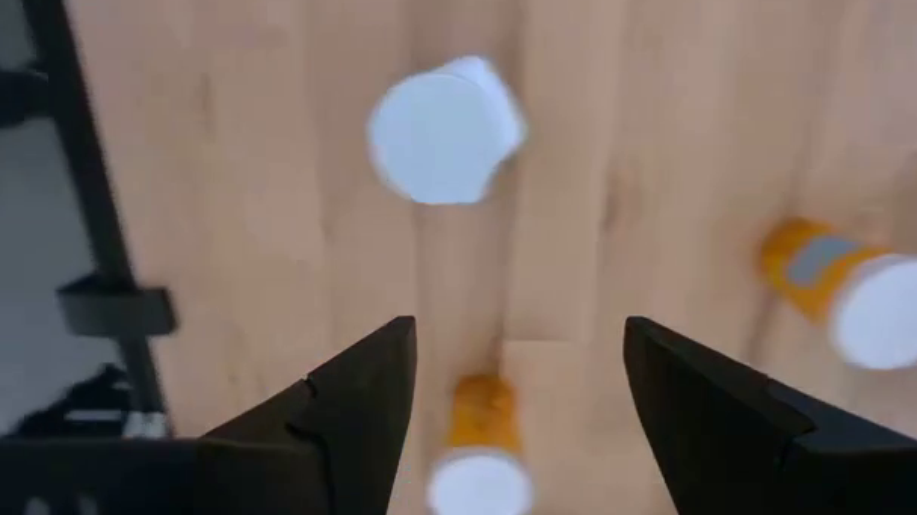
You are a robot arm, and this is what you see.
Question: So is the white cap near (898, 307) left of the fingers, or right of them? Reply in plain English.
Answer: Pretty sure it's right.

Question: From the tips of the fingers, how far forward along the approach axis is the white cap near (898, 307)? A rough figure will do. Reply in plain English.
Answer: 63 mm or so.

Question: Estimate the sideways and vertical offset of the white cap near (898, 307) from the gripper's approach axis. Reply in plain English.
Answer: The gripper should go 142 mm to the right and 26 mm down.

